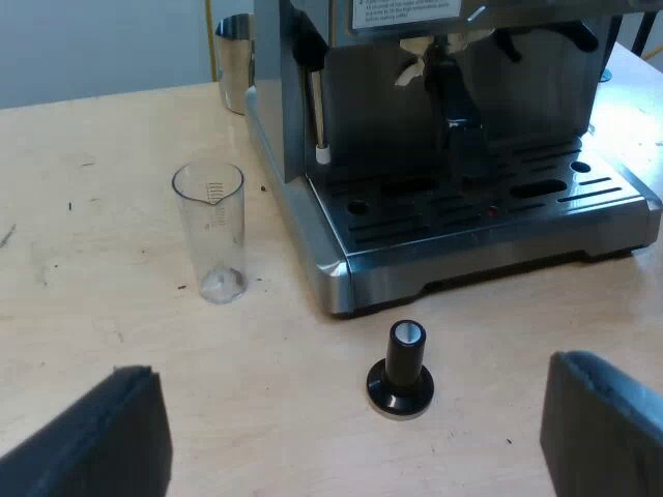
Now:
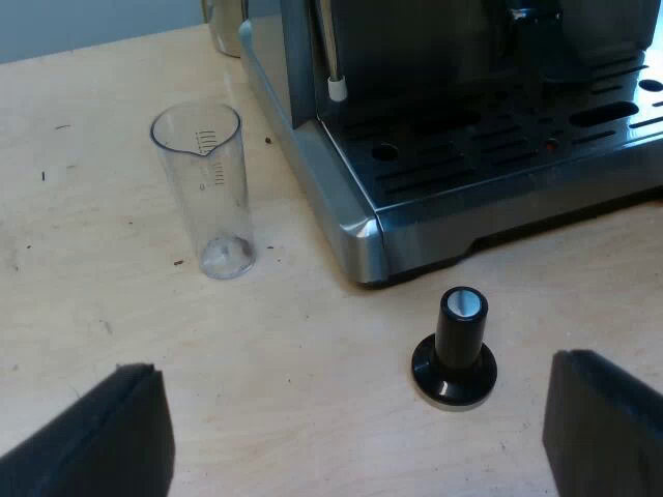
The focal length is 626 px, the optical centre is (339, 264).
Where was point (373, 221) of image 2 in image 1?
[344, 263]
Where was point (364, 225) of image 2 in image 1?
[336, 266]
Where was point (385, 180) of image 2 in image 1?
[356, 231]
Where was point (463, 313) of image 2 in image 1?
[406, 340]
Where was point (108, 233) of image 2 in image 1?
[123, 258]
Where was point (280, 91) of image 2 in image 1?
[276, 151]
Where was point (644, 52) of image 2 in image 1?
[579, 138]
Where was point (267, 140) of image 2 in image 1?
[263, 188]
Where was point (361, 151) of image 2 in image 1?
[338, 206]
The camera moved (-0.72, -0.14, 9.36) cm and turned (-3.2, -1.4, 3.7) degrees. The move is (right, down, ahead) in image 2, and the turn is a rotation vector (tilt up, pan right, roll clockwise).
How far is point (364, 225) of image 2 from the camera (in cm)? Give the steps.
In image 1: (336, 266)
Lens distortion: small
With the camera's turn undone = (336, 266) rotated by (3.2, 1.4, -3.7) degrees = (350, 231)
Shift in x = 350 - 364 = -14 px
Pixels from centre = 350 - 339 = 11 px
Depth = (focal length · move right - pixels from centre · move ahead) / shift = (626 · (-0.72) - 11 · 9.36) / (-14) = (-450.72 - 102.96) / (-14) = -553.68 / (-14) = 39.5 cm
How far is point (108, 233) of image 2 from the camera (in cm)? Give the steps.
In image 1: (123, 258)
Lens distortion: small
With the camera's turn undone = (123, 258) rotated by (3.2, 1.4, -3.7) degrees = (139, 237)
Shift in x = 139 - 108 = 31 px
Pixels from centre = 139 - 339 = -200 px
Depth = (focal length · move right - pixels from centre · move ahead) / shift = (626 · (-0.72) - (-200) · 9.36) / 31 = (-450.72 - (-1872)) / 31 = 1421.28 / 31 = 45.8 cm
